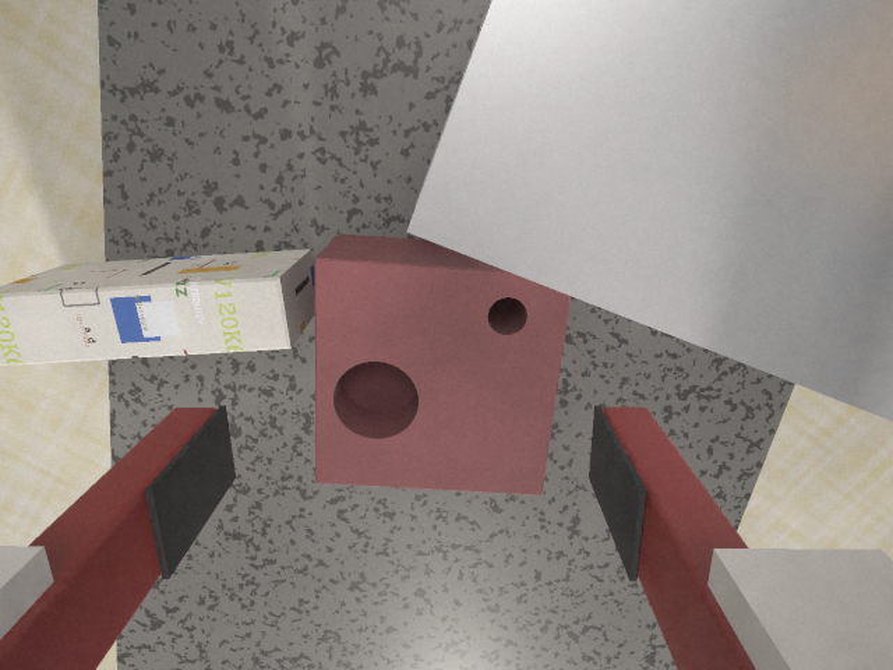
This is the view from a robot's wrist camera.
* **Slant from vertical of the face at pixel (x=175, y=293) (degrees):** 88 degrees
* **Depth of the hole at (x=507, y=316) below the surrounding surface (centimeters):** 2.1 centimetres
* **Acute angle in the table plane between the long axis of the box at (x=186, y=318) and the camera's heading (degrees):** 89 degrees
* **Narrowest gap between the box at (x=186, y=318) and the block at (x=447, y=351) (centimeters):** 0.6 centimetres
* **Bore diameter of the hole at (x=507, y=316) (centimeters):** 1.1 centimetres
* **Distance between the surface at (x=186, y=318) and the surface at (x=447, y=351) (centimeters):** 7.0 centimetres
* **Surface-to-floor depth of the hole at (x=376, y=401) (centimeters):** 1.7 centimetres
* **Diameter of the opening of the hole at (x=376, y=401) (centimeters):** 2.4 centimetres
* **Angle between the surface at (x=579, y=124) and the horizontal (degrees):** 0 degrees
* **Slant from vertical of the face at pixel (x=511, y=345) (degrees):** 90 degrees
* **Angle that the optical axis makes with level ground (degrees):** 71 degrees
